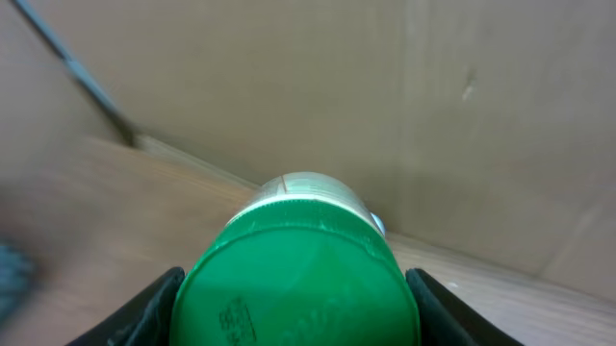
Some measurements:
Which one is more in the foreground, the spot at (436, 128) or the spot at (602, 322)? spot at (436, 128)
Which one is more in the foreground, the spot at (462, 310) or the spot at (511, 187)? spot at (462, 310)
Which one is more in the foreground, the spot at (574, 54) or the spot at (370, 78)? spot at (574, 54)
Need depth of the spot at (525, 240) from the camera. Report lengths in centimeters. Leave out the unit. 27.8
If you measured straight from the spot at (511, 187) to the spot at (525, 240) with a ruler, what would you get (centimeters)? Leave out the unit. 6.9
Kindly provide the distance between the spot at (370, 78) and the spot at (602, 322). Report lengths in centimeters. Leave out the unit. 32.0
